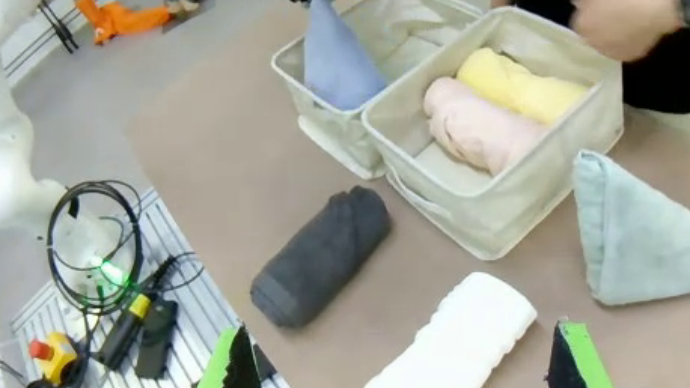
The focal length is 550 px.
**Question:** Does the dark grey towel at pixel (296, 284) have a width below 5.4 inches?
A: No
B: Yes
**Answer:** B: Yes

**Question:** Looking at the picture, would you say the pale teal towel at pixel (647, 247) is left or right of the dark grey towel at pixel (296, 284)?
A: left
B: right
**Answer:** B: right

